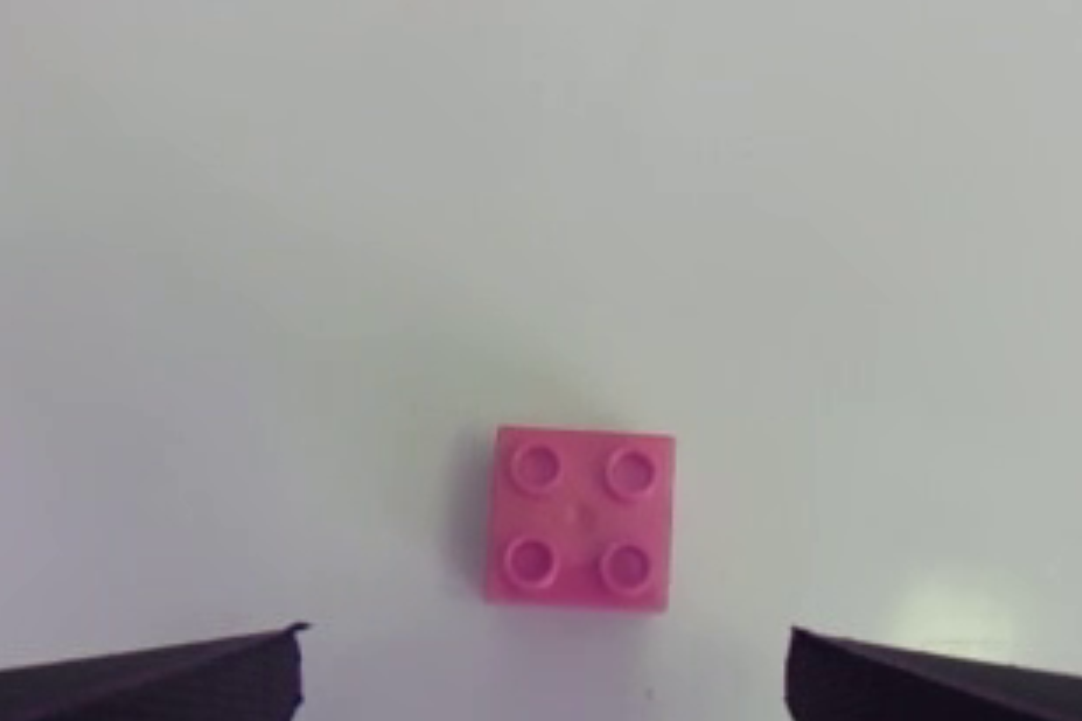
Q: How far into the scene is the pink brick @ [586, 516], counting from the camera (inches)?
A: 5.4 in
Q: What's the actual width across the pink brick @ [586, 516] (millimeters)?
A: 32 mm
